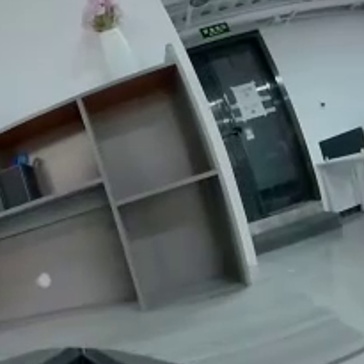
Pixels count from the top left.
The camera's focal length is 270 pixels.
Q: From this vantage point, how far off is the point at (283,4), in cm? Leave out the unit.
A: 323.3
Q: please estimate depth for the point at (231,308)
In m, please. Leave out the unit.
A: 0.523
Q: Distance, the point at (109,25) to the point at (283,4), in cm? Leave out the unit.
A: 346.5
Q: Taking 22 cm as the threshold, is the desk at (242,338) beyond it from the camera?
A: Yes.
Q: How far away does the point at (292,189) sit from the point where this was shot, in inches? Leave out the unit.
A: 138.0
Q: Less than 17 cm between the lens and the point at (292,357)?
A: No.
